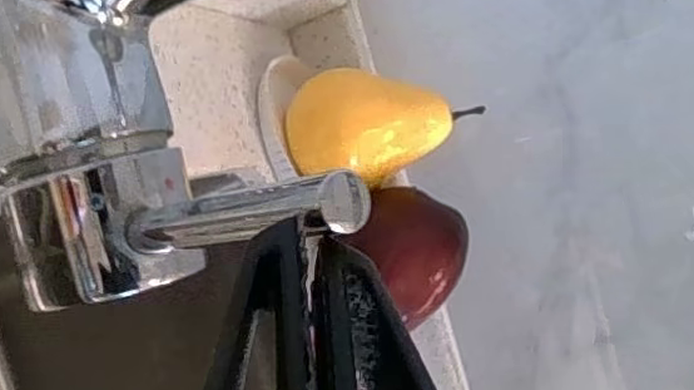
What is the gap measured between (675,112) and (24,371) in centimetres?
44.7

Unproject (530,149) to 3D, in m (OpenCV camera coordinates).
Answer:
(0.117, -0.028, 0.565)

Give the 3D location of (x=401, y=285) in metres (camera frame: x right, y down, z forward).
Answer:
(0.030, 0.053, 0.483)

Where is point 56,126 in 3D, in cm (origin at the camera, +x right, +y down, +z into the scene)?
(-7.2, -1.7, 19.6)

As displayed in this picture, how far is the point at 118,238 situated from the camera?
19.8cm

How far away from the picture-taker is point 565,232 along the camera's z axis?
1.831 feet

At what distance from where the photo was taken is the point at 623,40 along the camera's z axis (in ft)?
1.800

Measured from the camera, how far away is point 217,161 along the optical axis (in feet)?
1.469

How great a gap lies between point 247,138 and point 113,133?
294 millimetres

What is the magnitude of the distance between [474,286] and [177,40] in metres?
0.265

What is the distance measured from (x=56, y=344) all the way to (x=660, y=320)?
38.8 centimetres

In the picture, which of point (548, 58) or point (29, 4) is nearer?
point (29, 4)

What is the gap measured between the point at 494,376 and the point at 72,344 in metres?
0.288

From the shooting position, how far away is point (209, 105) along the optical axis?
463 mm

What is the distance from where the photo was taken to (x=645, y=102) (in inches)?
21.44

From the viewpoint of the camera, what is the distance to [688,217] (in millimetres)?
537

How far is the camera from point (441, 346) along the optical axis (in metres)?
0.575

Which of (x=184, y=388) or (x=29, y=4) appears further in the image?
(x=184, y=388)

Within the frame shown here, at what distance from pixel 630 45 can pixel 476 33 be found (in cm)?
9.5

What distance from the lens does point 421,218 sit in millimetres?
499
